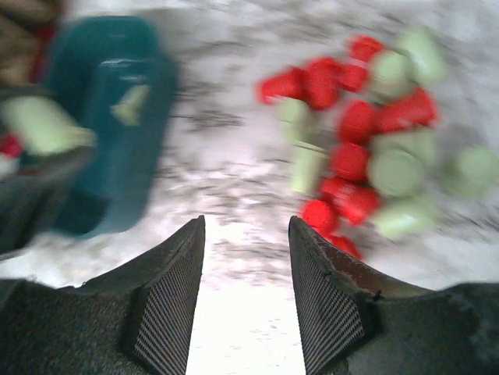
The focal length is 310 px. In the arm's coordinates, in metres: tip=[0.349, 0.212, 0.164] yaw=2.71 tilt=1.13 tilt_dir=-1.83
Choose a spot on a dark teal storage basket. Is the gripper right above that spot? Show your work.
Dark teal storage basket: at (103, 56)
Going straight down, the gripper lands at: (301, 242)
Gap right in the picture ≈ -0.246 m
Gap up in the picture ≈ 0.243 m
Picture right, in the arm's axes = (cos(yaw), sin(yaw)) = (cos(2.71), sin(2.71)) = (-0.908, 0.418)
Picture up, in the arm's axes = (-sin(yaw), cos(yaw)) = (-0.418, -0.908)
Move = gap right × picture right + gap up × picture up = -0.246 × (-0.908, 0.418) + 0.243 × (-0.418, -0.908) = (0.122, -0.323) m
New position = tip + move = (0.349, 0.212) + (0.122, -0.323) = (0.471, -0.111) m
Distance to move = √(0.122² + (-0.323)²) = 0.345 m
Lined up (within 0.02 m)? 0.345 ≥ 0.02, so no
